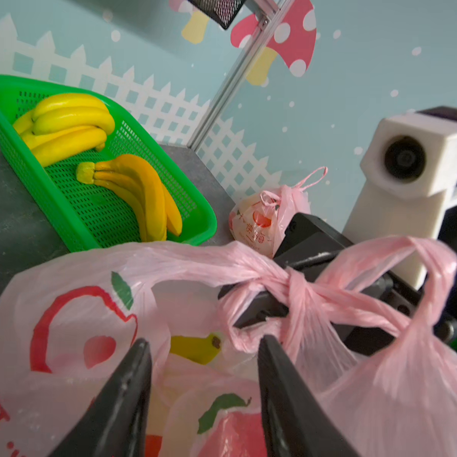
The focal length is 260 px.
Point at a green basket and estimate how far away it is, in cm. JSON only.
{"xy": [91, 218], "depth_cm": 43.9}
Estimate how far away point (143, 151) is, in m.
0.54
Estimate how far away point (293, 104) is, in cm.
73.2
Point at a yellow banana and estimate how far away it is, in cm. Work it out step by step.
Position in the image: (63, 118)
Opposite edges: (34, 121), (113, 120)
Size in pixels = sqrt((113 - 34)^2 + (121 - 120)^2) = 79 px
Physical size ≈ 13.3 cm
Depth = focal length * physical size / size in pixels = 260 * 13.3 / 79 = 43.8 cm
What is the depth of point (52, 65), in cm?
50.0
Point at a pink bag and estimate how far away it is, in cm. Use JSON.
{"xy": [261, 216], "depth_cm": 57.7}
